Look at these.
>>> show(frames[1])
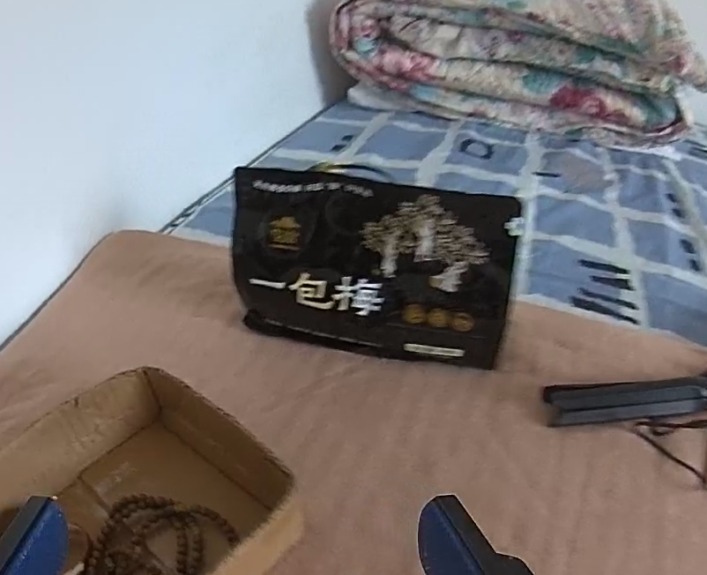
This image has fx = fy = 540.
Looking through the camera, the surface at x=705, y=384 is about 40.3 cm away.
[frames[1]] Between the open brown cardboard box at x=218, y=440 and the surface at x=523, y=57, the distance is 89.6 cm.
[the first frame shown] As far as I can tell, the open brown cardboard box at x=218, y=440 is 35.0 cm from the camera.
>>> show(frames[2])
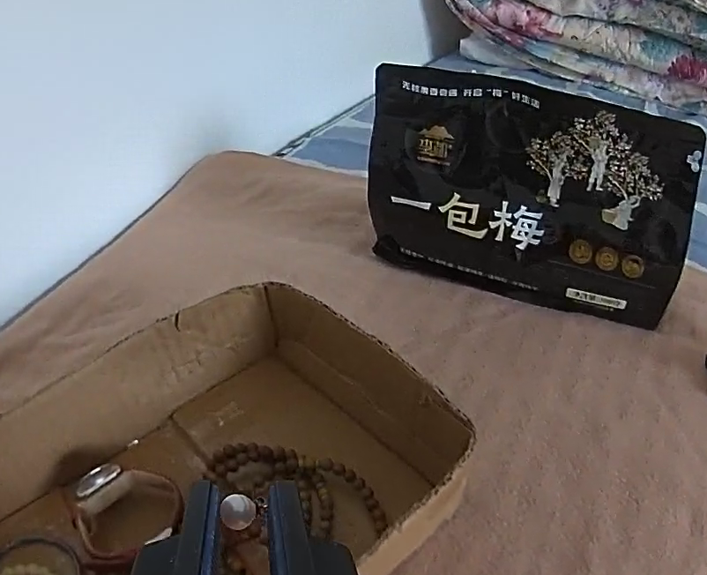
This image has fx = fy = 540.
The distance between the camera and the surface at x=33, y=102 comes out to 37.3 cm.
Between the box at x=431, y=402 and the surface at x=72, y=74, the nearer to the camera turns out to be the box at x=431, y=402.
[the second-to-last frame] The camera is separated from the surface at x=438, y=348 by 44.4 cm.
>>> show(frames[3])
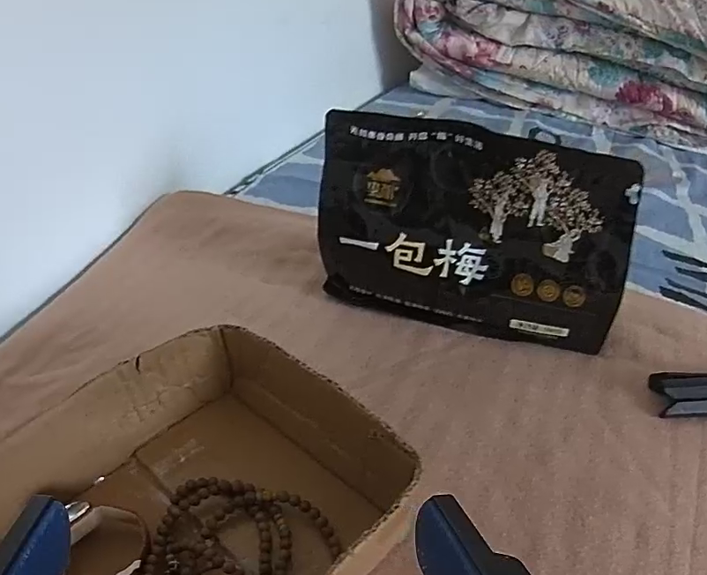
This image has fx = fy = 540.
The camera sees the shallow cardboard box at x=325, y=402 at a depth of 28.5 cm.
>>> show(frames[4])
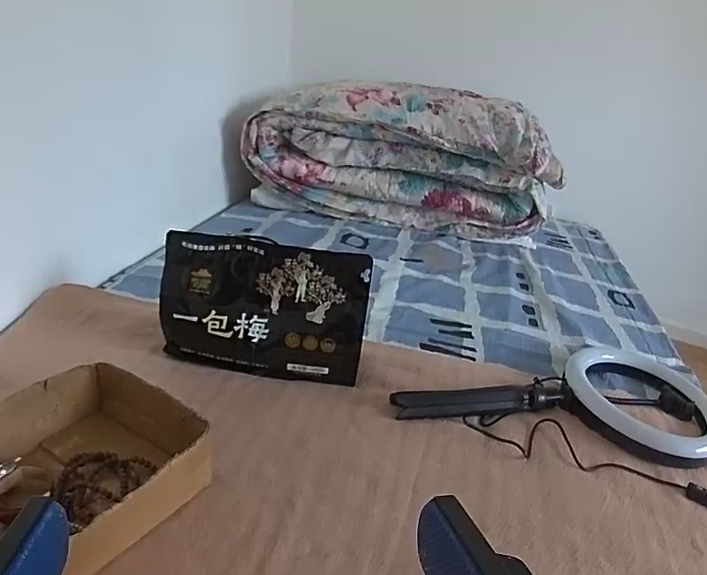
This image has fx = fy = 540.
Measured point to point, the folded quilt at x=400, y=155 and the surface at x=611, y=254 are 62.2 cm apart.
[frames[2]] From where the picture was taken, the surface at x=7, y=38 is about 33.4 cm away.
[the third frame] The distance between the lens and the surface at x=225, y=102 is 64.2 cm.
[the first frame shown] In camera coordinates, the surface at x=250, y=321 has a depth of 48.7 cm.
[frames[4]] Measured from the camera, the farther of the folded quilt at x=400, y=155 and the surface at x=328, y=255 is the folded quilt at x=400, y=155.
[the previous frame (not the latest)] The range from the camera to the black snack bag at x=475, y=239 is 38.6 cm.
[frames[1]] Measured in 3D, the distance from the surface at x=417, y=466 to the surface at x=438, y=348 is 10.7 cm.
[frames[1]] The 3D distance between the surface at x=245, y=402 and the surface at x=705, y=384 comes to 40.3 cm.
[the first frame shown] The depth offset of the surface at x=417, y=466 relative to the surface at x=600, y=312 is -16.8 cm.
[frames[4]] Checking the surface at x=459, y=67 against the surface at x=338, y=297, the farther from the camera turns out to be the surface at x=459, y=67.
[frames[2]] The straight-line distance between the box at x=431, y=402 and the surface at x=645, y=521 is 14.4 cm.
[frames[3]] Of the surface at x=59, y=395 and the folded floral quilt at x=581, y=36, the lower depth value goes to the surface at x=59, y=395.
